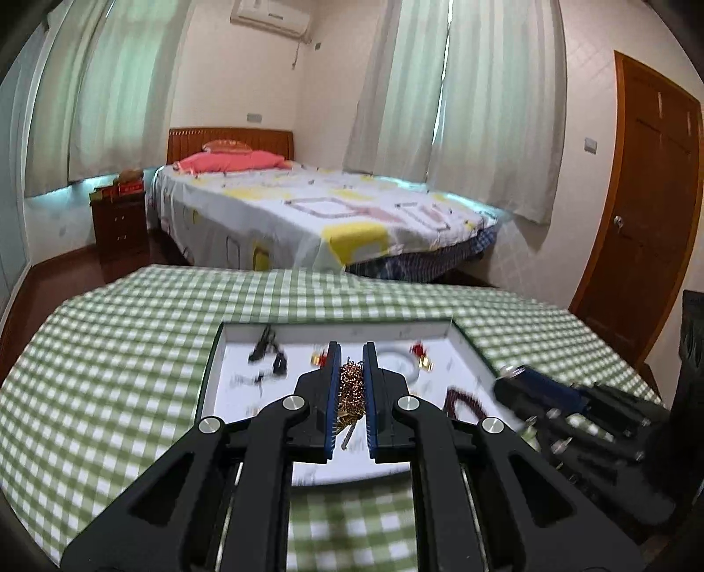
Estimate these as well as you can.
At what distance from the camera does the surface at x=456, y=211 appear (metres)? ~1.403m
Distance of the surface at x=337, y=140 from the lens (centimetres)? ~230.2cm
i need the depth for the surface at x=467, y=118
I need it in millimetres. ~1442mm
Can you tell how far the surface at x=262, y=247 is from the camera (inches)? ~28.3in
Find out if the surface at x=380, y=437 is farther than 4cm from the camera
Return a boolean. true
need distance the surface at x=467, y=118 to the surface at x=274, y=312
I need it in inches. ~69.9in
